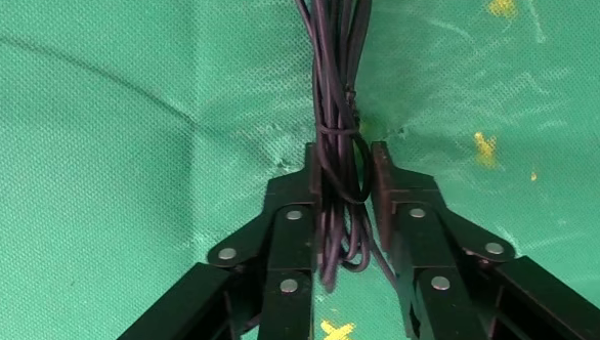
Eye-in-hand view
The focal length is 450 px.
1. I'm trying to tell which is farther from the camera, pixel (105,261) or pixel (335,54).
pixel (105,261)
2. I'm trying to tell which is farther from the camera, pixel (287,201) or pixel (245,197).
pixel (245,197)
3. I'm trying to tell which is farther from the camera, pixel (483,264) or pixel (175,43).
pixel (175,43)
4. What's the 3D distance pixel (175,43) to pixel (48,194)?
7.0 centimetres
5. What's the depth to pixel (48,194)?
16.2 centimetres
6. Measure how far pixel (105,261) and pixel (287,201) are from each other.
9.1 centimetres
